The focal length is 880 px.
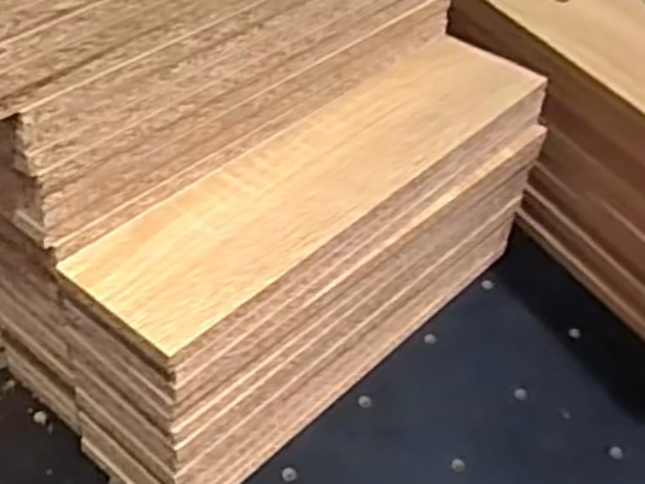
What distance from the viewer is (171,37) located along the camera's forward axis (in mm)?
454

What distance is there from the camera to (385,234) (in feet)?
1.82

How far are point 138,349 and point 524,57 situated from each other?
0.42 m

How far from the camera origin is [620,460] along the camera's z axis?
60.0cm

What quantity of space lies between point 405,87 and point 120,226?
0.24 meters

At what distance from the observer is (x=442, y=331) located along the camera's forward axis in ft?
2.18

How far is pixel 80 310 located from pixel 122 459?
4.22 inches

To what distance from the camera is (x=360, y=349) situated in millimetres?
606

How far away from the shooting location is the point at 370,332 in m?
0.60

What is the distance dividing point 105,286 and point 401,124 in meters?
0.24

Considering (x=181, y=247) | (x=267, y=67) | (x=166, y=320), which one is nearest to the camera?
(x=166, y=320)

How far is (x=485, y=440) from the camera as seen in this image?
598 millimetres

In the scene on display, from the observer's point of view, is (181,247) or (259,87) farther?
(259,87)

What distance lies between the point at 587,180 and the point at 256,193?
0.928 ft

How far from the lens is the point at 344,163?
55.3 cm

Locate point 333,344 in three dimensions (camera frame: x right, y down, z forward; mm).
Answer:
(6, 65, 562)

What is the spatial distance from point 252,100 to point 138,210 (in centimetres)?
9.9

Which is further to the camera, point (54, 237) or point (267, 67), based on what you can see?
point (267, 67)

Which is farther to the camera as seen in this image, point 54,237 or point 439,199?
point 439,199

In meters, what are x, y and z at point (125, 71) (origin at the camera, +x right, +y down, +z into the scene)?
(-0.099, -0.086, 0.437)

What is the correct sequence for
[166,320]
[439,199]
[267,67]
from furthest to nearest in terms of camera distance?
[439,199] → [267,67] → [166,320]

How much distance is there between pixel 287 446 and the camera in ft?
1.90

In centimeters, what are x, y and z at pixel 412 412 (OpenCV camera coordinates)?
(6.1, 11.7, 61.0)
